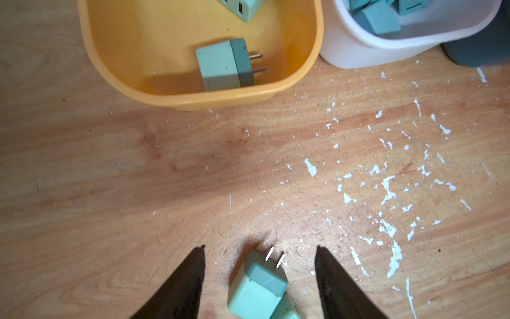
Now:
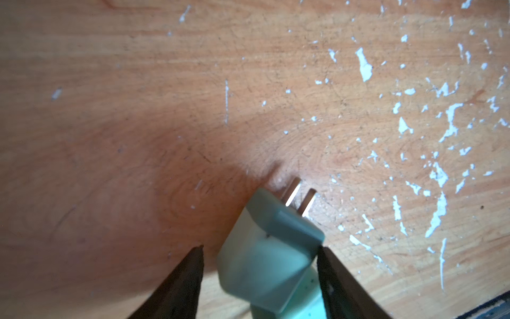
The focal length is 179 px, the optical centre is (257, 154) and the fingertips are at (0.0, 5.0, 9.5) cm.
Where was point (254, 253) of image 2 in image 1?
[246, 290]
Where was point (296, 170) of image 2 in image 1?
[275, 236]
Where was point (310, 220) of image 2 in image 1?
[288, 268]
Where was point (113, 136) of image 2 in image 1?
[177, 229]
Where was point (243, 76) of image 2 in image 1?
[238, 188]
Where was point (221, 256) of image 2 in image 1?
[231, 292]
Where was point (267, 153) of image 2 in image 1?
[255, 228]
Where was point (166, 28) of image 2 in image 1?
[199, 174]
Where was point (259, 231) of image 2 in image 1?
[248, 278]
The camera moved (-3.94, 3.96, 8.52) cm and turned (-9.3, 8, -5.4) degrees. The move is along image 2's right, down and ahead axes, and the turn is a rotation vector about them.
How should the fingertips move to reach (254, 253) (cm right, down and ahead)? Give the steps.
Same point in image 1: (246, 290)
Lens distortion: small
Without the rotation = (246, 290) rotated by (9.3, -8, 5.4) degrees = (212, 249)
Shift in x = 212 - 254 = -42 px
Pixels from centre = 212 - 257 = -45 px
Depth = (focal length * move right - pixels from centre * move ahead) / shift = (179 * (-3.94) - (-45) * 8.52) / (-42) = (-705.26 - (-383.4)) / (-42) = -321.86 / (-42) = 7.7 cm
Right of the camera ~ -0.2 cm
Down from the camera ~ 4.0 cm
From the fingertips = (right, down, depth) - fingertips = (-0.2, 4.0, 7.7) - (0.0, 5.0, 9.5) = (-0.2, -1.0, -1.8) cm
If I closed now, would that point be between the fingertips? maybe
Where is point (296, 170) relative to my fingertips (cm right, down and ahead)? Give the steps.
Same point in image 1: (275, 236)
Lens distortion: small
Without the rotation = (275, 236) rotated by (9.3, -8, 5.4) degrees = (244, 203)
Shift in x = 244 - 296 = -52 px
Pixels from centre = 244 - 257 = -13 px
Depth = (focal length * move right - pixels from centre * move ahead) / shift = (179 * (-3.94) - (-13) * 8.52) / (-52) = (-705.26 - (-110.76)) / (-52) = -594.5 / (-52) = 11.4 cm
Right of the camera = (x - centre x) * depth / focal length = (296 - 257) * 11.4 / 179 = 2.5 cm
Down from the camera = (y - centre y) * depth / focal length = (170 - 154) * 11.4 / 179 = 1.0 cm
From the fingertips = (right, down, depth) - fingertips = (2.5, 1.0, 11.4) - (0.0, 5.0, 9.5) = (2.5, -4.0, 1.9) cm
If I closed now, would that point be between the fingertips? no
